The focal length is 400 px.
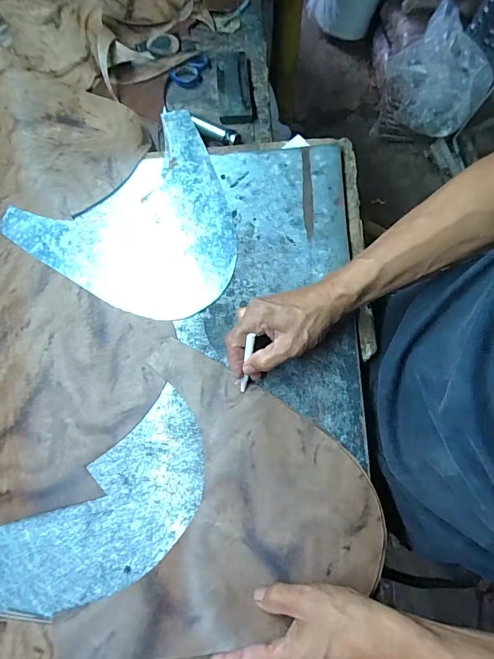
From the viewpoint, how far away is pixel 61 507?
16.78 inches

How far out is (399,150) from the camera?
1636mm

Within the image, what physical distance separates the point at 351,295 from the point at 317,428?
149 millimetres

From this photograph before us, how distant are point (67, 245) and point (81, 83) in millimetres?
321

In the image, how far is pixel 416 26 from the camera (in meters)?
1.492

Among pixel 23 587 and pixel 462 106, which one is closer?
pixel 23 587

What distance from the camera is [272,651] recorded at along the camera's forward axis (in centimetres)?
31.9

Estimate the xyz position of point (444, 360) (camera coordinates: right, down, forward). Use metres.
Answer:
(0.165, 0.025, 0.327)

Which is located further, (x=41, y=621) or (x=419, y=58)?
(x=419, y=58)

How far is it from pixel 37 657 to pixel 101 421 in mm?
211

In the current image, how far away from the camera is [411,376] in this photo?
0.353 metres

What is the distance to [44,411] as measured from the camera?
17.98 inches

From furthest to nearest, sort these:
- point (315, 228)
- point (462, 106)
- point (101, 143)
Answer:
point (462, 106)
point (101, 143)
point (315, 228)

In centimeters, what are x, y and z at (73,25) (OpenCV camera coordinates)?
(-28.8, -50.5, 65.2)

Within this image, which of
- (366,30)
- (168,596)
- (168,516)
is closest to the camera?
(168,596)

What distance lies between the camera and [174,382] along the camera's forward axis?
0.461 metres

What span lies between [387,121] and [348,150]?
1315 millimetres

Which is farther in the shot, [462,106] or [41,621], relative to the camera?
[462,106]

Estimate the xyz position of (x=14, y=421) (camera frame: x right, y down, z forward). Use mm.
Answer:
(-260, 103, 456)

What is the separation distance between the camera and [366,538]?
0.394 meters

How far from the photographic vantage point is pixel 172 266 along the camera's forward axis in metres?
0.514

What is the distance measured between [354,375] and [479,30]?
1556 mm

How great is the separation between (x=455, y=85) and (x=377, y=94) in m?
0.444
